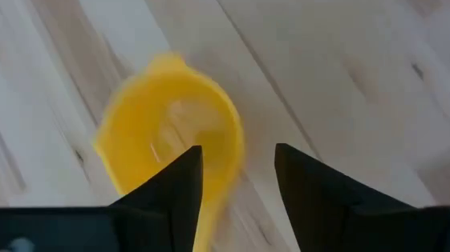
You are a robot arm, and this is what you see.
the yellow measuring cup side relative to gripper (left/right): Left.
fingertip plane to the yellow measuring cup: 2.8 inches.
